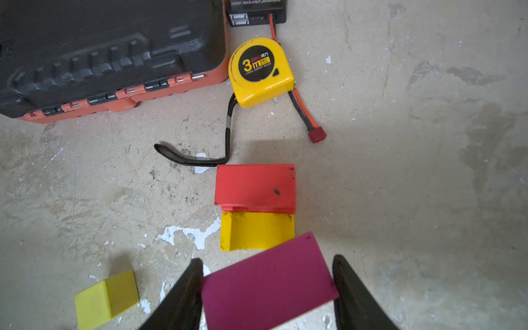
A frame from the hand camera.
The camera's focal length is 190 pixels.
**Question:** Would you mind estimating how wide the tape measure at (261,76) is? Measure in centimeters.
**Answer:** Best guess: 5.6 cm.

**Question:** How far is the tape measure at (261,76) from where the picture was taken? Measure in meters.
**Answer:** Around 0.173 m.

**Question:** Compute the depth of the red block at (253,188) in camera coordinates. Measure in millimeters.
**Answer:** About 133 mm from the camera.

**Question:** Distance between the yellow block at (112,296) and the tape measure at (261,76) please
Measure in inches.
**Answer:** approx 8.7 in

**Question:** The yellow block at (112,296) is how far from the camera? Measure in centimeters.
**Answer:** The camera is 15.6 cm from the yellow block at (112,296).

